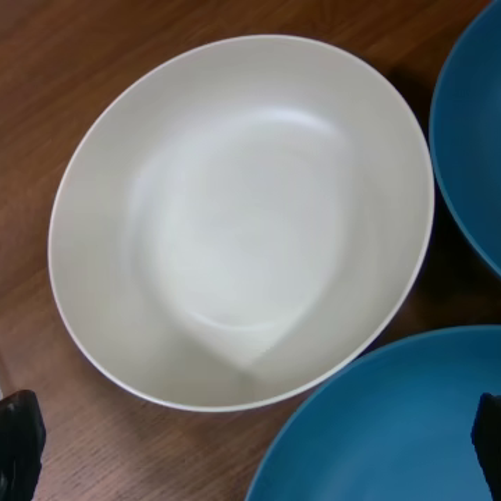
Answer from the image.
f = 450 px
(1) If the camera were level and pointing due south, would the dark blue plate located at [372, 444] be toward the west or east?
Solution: west
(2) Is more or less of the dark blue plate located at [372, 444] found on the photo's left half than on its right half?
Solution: less
